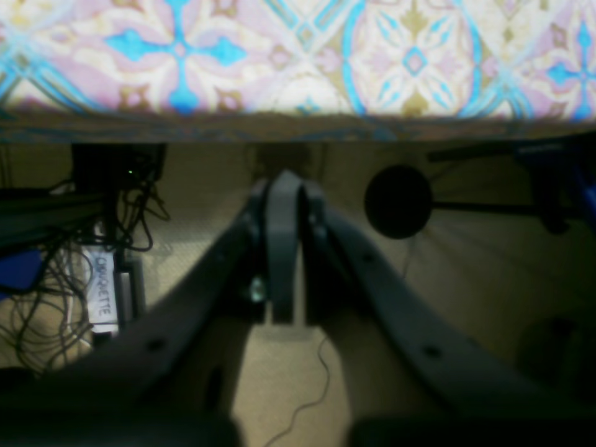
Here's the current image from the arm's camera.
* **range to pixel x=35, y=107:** 6 in
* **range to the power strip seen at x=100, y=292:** 31 in
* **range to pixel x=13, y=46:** 5 in
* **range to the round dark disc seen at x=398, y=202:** 41 in
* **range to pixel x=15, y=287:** 14 in
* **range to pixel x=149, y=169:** 33 in
